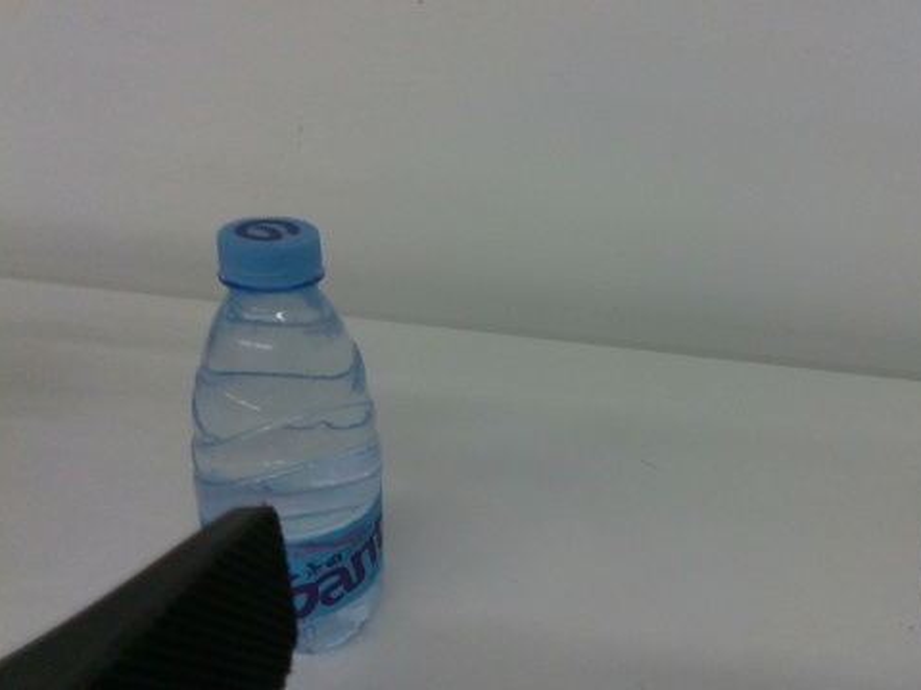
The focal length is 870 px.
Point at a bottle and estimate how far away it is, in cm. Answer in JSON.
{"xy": [286, 453], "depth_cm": 29.2}
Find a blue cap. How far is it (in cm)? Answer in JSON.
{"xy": [269, 257], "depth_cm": 26.9}
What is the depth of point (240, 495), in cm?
29.2
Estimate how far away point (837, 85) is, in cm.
55.8
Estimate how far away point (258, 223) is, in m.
0.29
